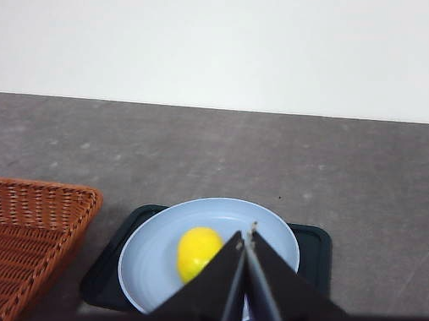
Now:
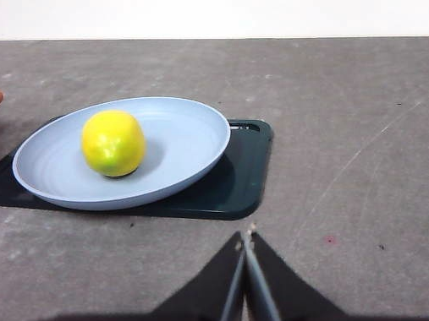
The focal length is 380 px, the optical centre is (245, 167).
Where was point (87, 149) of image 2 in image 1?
[183, 269]
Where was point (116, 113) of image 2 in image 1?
[206, 234]
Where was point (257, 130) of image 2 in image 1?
[318, 239]
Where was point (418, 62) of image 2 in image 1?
out of view
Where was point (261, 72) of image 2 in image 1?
[315, 161]
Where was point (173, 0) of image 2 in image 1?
[233, 77]
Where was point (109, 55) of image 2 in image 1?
[174, 127]
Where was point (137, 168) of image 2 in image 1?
hidden
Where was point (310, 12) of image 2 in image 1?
[359, 97]
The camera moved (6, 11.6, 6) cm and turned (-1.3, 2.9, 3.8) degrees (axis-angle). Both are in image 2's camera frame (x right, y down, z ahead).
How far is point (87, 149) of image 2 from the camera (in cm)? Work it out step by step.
Same point in image 1: (183, 269)
Lens distortion: small
Without the rotation = (183, 269) rotated by (1.3, -2.9, -3.8) degrees = (170, 265)
Parallax in y = 265 − 149 = 116 px
Pixels from centre = 265 − 167 = 98 px
Depth = (focal length × move down − pixels from centre × move ahead) / parallax = (380 × 11.6 − 98 × 6) / 116 = (4408 − 588) / 116 = 3820 / 116 = 32.9 cm
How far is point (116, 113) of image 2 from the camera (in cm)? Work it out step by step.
Same point in image 1: (206, 234)
Lens distortion: small
Without the rotation = (206, 234) rotated by (1.3, -2.9, -3.8) degrees = (191, 229)
Parallax in y = 229 − 113 = 116 px
Pixels from centre = 229 − 167 = 62 px
Depth = (focal length × move down − pixels from centre × move ahead) / parallax = (380 × 11.6 − 62 × 6) / 116 = (4408 − 372) / 116 = 4036 / 116 = 34.8 cm
